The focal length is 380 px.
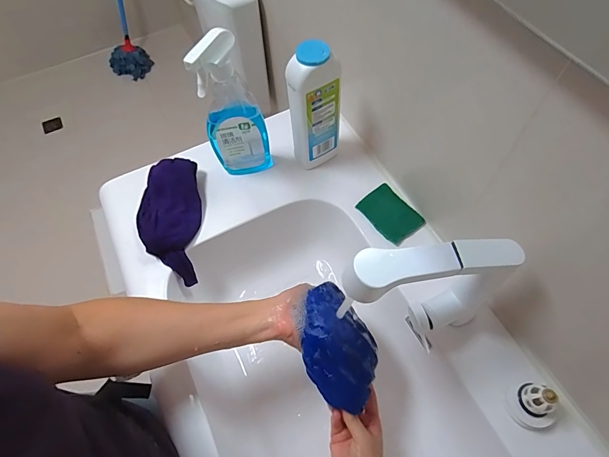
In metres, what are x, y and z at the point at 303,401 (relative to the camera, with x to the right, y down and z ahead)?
(-0.002, 0.287, 0.624)

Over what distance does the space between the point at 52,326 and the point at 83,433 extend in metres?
0.120

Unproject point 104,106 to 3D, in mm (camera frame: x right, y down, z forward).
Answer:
(-1090, -666, 2056)

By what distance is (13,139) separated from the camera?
1.901 meters

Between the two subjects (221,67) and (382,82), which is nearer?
(221,67)

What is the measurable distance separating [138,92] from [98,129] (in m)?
0.298

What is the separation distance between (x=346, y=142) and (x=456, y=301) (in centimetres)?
35.4

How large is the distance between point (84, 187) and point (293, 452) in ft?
6.408

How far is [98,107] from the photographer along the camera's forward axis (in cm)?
205.7

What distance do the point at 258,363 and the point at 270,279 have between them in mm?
163

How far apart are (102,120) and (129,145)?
0.622 ft

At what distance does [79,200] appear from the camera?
2.027 metres

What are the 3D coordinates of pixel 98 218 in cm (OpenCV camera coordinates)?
(-87.6, -4.2, 160.3)

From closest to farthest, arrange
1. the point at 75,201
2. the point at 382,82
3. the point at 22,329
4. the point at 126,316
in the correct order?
the point at 22,329, the point at 126,316, the point at 382,82, the point at 75,201

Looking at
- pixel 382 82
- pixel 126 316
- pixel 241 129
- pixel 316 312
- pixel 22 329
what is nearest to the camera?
pixel 22 329

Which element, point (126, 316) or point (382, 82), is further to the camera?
point (382, 82)

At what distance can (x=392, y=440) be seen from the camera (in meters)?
0.596

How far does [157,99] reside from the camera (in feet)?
6.913

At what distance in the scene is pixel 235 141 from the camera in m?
0.632

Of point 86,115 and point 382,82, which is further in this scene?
point 86,115

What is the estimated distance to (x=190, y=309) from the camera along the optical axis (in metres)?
0.465

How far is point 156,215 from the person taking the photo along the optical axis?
60.8 cm

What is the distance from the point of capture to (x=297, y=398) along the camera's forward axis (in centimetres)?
62.7
